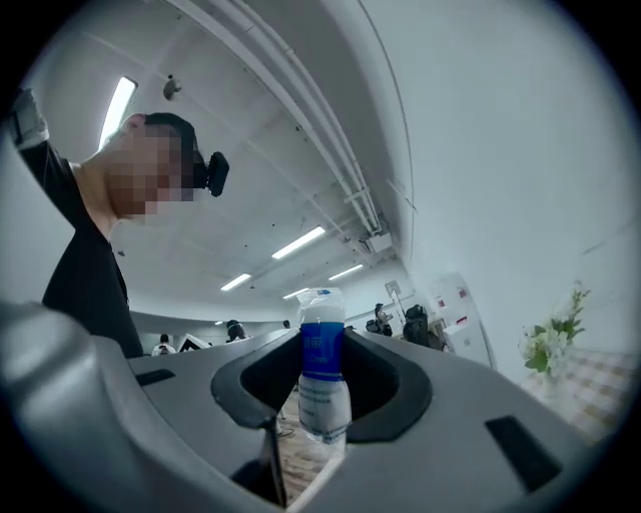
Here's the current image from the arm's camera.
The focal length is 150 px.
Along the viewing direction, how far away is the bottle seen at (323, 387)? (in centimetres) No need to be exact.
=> 9 centimetres
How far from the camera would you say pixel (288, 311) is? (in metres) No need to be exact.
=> 6.25 metres
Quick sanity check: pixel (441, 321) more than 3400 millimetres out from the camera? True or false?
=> False
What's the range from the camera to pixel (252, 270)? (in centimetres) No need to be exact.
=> 477 centimetres
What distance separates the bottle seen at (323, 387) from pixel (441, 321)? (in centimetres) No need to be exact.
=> 317 centimetres
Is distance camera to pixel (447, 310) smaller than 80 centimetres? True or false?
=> False
